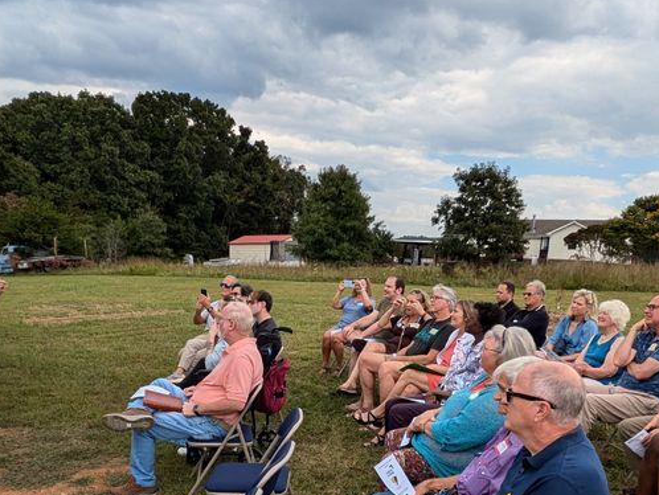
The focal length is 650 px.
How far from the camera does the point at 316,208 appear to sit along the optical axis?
166ft

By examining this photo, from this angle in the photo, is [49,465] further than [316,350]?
No

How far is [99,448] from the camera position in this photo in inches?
220

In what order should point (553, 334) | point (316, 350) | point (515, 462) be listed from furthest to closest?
point (316, 350) → point (553, 334) → point (515, 462)

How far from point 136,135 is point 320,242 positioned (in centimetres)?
1802

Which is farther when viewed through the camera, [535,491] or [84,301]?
[84,301]

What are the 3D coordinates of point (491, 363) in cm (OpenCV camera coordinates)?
(101, 74, 400)

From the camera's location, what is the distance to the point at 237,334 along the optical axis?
4694mm

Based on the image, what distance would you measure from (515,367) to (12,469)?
4409 mm

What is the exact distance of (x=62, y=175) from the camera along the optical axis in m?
49.6

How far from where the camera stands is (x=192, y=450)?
5.16 metres

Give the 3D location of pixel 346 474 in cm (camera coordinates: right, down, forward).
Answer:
(14, 189, 514)

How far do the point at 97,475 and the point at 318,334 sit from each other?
7.89 meters

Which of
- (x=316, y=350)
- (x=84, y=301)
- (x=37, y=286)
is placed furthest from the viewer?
(x=37, y=286)

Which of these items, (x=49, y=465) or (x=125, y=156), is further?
(x=125, y=156)

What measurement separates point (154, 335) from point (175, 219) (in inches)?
1726

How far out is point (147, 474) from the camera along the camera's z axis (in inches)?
182

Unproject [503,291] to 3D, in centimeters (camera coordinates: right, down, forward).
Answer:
(197, 56, 744)

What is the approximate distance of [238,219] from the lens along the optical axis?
61224 mm

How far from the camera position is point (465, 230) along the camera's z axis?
132 feet

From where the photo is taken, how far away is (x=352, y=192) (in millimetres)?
50833

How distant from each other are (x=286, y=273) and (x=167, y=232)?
2502 cm

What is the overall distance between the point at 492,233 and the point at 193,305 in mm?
26189
